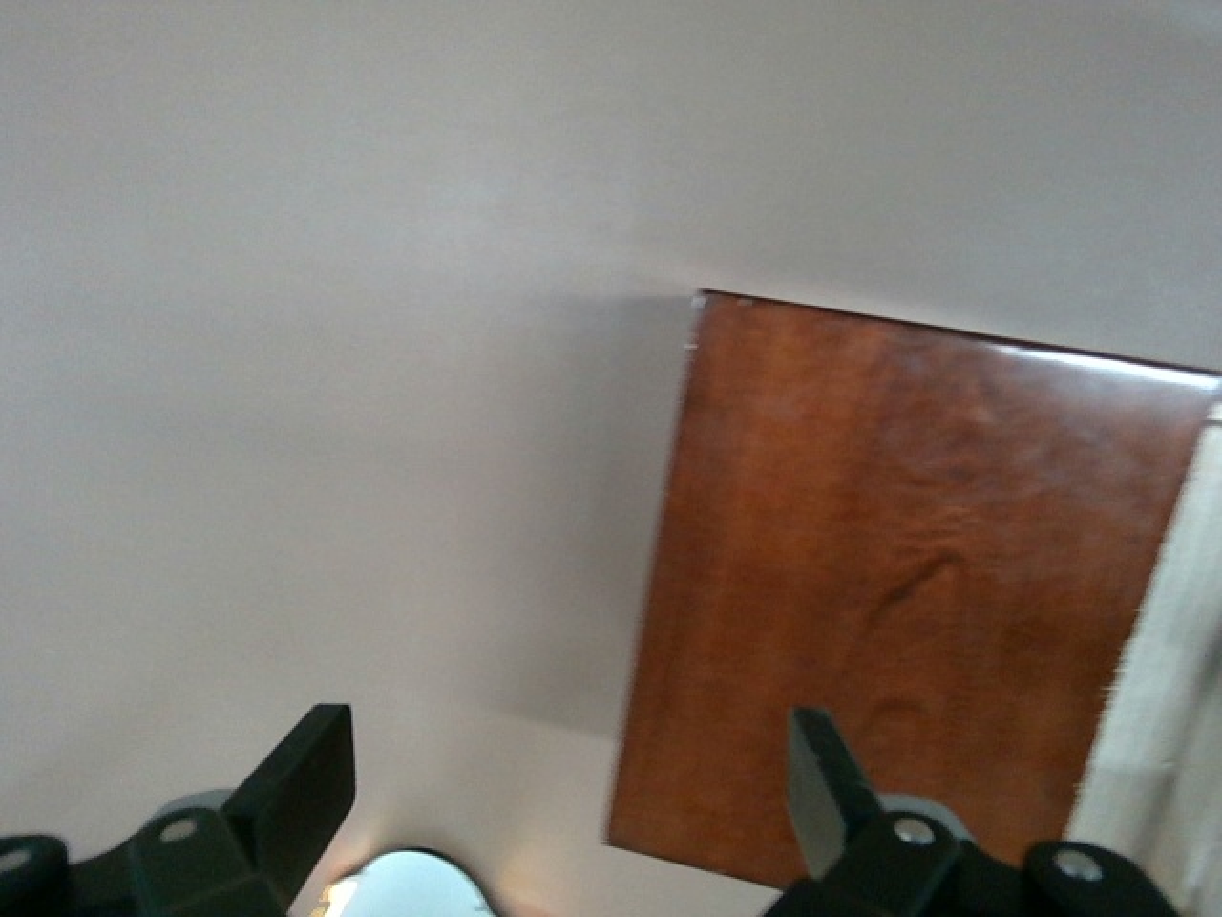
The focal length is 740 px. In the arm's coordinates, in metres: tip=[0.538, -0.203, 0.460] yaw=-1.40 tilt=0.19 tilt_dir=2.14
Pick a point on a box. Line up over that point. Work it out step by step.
Box: at (898, 591)
Going straight down, the gripper lands at: (678, 503)
Gap right in the picture ~ 0.120 m
Gap up in the picture ~ -0.046 m
Picture right, in the arm's axes = (cos(yaw), sin(yaw)) = (cos(-1.40), sin(-1.40)) = (0.170, -0.985)
Picture up, in the arm's axes = (-sin(yaw), cos(yaw)) = (0.985, 0.170)
Move = gap right * picture right + gap up * picture up = 0.120 * (0.170, -0.985) + (-0.046) * (0.985, 0.170) = (-0.025, -0.126) m
New position = tip + move = (0.538, -0.203) + (-0.025, -0.126) = (0.513, -0.329) m
Length of the move = sqrt((-0.025)**2 + (-0.126)**2) = 0.128 m
Lined up before the move (within 0.02 m)? 0.128 >= 0.02, so no
